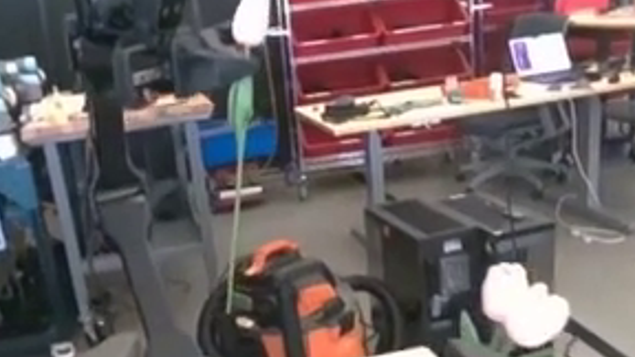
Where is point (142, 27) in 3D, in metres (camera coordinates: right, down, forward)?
(-0.178, -0.151, 0.715)

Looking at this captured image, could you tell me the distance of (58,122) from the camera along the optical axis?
2.743 m

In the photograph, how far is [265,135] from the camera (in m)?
4.580

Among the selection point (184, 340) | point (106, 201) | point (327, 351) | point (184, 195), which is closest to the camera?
point (184, 340)

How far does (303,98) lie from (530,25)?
4.288 ft

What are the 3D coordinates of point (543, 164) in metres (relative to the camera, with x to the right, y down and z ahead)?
(1.305, -0.071, 4.407)

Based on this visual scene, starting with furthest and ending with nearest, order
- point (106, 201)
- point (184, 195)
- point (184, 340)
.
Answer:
point (184, 195)
point (106, 201)
point (184, 340)

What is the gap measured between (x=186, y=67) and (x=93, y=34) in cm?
12.6

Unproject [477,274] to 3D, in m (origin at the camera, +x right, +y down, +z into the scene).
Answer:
(0.541, 0.337, 2.533)

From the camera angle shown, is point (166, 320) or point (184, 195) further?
point (184, 195)

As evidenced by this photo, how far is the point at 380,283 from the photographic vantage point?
273.9 cm

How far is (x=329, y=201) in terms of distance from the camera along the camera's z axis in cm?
437.6

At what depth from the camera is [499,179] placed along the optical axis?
14.725 ft

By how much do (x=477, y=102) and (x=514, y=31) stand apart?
0.674 metres

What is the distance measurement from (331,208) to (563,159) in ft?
4.486

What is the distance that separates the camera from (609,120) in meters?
4.657

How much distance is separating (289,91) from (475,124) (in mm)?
1112

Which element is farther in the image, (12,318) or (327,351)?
(12,318)

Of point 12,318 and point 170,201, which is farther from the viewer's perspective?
point 170,201

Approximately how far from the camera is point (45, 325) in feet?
9.379

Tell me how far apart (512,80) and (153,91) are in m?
3.269

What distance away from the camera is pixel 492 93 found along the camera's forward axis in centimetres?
350.2

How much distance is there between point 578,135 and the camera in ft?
13.349
